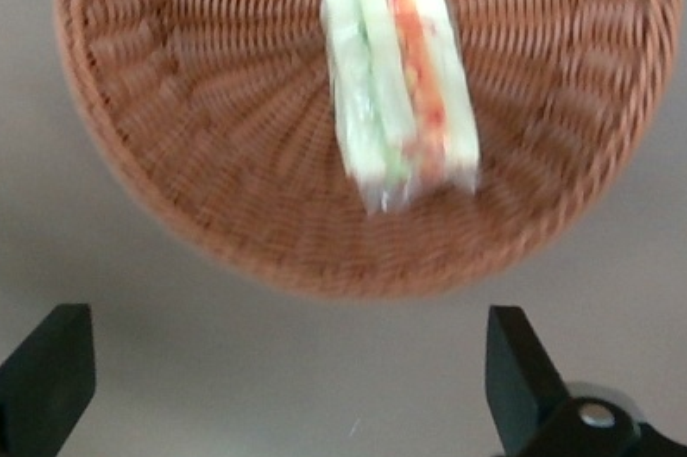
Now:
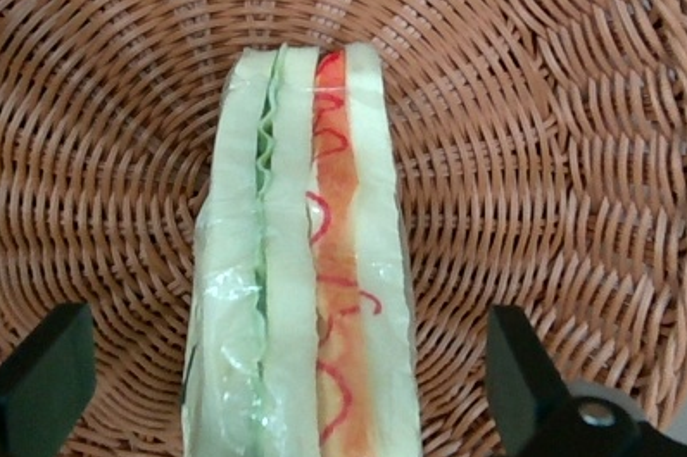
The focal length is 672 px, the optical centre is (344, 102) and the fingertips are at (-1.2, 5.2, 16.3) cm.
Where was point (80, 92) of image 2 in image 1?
out of view
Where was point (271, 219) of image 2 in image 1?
out of view
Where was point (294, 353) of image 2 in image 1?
[387, 54]
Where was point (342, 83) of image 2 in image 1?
out of view
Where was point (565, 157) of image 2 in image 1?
out of view
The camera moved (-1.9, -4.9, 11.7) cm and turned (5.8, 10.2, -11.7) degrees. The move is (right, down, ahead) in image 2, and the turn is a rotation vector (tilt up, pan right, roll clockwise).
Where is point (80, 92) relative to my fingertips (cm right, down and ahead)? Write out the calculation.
Match in image 1: out of view, so can't triangulate
Depth by eye ≈ 22.8 cm
Right of the camera = (x - centre x) * depth / focal length = (80 - 344) * 22.8 / 672 = -9.0 cm
Down from the camera = (y - centre y) * depth / focal length = (92 - 102) * 22.8 / 672 = -0.3 cm
From the fingertips = (right, down, depth) - fingertips = (-9.0, -0.3, 22.8) - (-1.2, 5.2, 16.3) = (-7.8, -5.5, 6.5) cm
Between the fingers? no
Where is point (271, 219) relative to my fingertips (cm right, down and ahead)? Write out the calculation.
Match in image 1: out of view, so can't triangulate
Depth by eye ≈ 17.4 cm
Right of the camera = (x - centre x) * depth / focal length = (271 - 344) * 17.4 / 672 = -1.9 cm
Down from the camera = (y - centre y) * depth / focal length = (219 - 102) * 17.4 / 672 = 3.0 cm
From the fingertips = (right, down, depth) - fingertips = (-1.9, 3.0, 17.4) - (-1.2, 5.2, 16.3) = (-0.7, -2.2, 1.1) cm
Between the fingers? no
